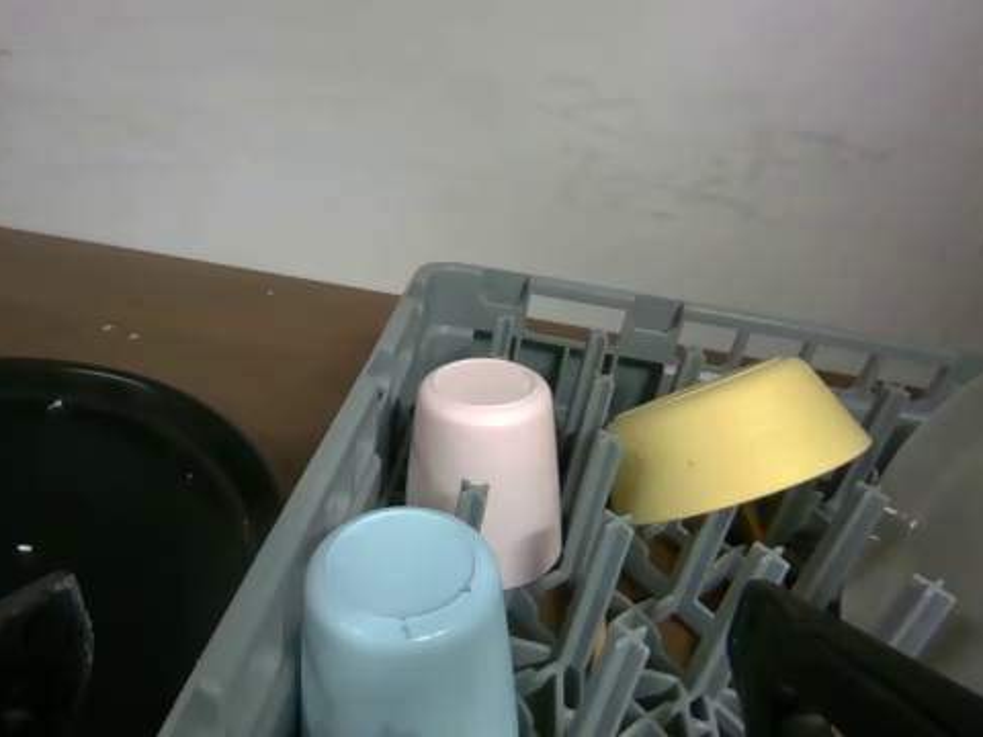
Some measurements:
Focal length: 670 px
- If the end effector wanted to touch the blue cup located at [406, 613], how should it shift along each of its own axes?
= Right by 0.002 m, down by 0.063 m, forward by 0.063 m.
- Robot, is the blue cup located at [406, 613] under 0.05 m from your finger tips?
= No.
